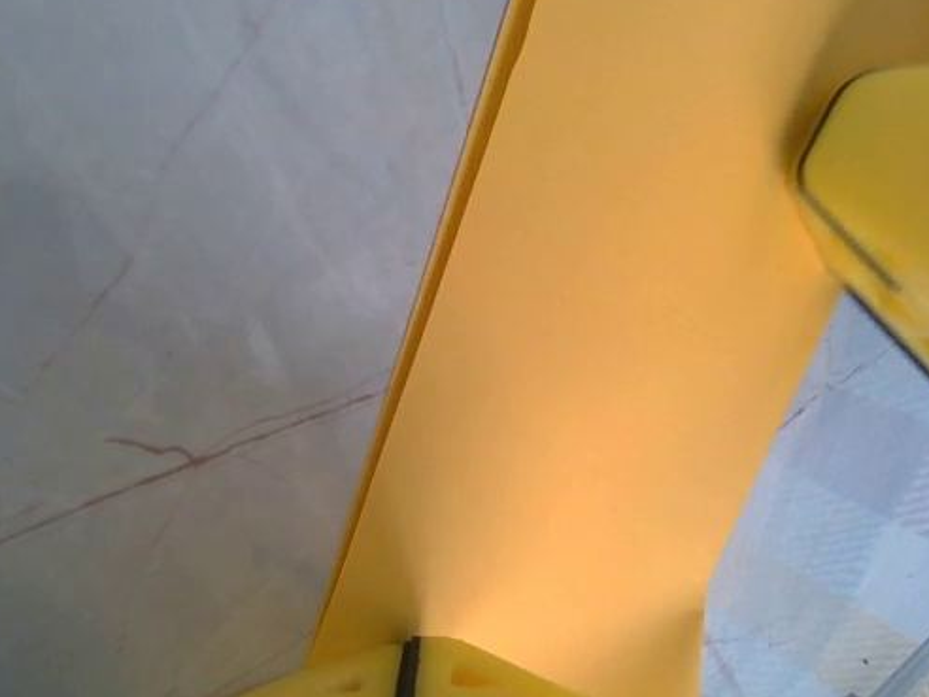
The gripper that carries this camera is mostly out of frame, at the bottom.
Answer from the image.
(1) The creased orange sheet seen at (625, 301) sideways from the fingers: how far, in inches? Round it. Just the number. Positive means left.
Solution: -1
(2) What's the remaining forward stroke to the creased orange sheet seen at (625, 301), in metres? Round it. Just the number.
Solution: 0.02
